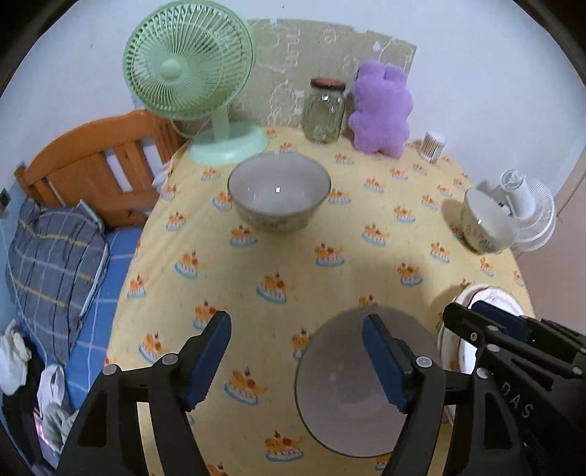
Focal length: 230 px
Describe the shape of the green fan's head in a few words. Round, like a disc
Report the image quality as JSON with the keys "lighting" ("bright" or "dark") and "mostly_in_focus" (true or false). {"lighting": "bright", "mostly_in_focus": true}
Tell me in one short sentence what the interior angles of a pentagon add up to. The interior angles of a pentagon add up to 540 degrees.
Estimate, in the real 3D scene, the distance from the yellow tablecloth at x=329, y=278 to point x=375, y=176. Use centimeters. Just the number. 24.5
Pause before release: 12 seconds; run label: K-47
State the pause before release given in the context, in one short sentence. The pause before release is 12 seconds.
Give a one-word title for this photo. Tabletop
